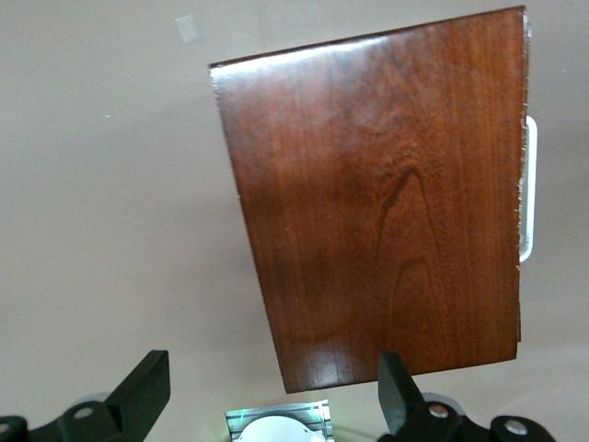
<question>Side of the box at column 386, row 203 with respect to the end effector: left or right?</question>
<answer>right</answer>
<question>As seen by the hand camera, should the hand move up or down to line up on the box at column 386, row 203?</question>
<answer>up</answer>
<question>If the hand keeps moving straight where it points, how far until the fingertips are level with the box at column 386, row 203? Round it.</question>
<answer>around 17 cm</answer>
